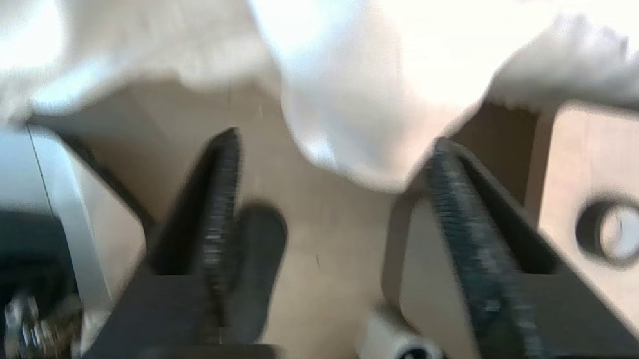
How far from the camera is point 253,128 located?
0.785 meters

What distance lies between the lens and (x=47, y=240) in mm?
501

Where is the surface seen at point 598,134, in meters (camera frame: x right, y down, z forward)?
(0.236, -0.039, 0.359)

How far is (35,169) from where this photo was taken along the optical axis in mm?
483

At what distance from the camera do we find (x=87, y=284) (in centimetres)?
52.4

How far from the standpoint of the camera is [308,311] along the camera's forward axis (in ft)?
2.856

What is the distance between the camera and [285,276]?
2.788ft

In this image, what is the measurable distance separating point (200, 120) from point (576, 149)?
0.599 metres

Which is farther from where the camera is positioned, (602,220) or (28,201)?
(28,201)

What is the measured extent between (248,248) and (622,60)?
63.1 cm

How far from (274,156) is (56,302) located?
0.427 meters

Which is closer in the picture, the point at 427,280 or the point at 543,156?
the point at 543,156

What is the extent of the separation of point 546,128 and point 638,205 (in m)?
0.099

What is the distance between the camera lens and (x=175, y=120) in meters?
0.744

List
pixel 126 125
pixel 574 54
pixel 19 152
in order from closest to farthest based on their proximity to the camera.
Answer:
pixel 574 54
pixel 19 152
pixel 126 125

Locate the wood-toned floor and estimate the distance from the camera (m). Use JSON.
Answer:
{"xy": [330, 244], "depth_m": 0.856}

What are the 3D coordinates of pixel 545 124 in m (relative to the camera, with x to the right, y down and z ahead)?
(0.192, -0.047, 0.361)

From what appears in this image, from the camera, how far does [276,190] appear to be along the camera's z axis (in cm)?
81.6
